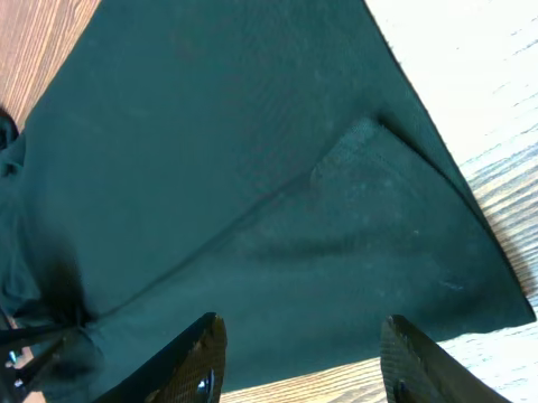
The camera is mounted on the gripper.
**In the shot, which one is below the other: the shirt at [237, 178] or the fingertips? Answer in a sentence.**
The fingertips appear below the shirt at [237, 178] in the shot.

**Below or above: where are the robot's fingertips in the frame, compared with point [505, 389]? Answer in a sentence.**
The robot's fingertips appear above point [505, 389] in the frame.

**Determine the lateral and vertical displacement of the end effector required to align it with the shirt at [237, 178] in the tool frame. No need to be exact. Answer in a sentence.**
The gripper should go 47 mm left and 22 mm down.

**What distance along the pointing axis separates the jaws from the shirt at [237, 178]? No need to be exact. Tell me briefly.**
Roughly 168 mm.

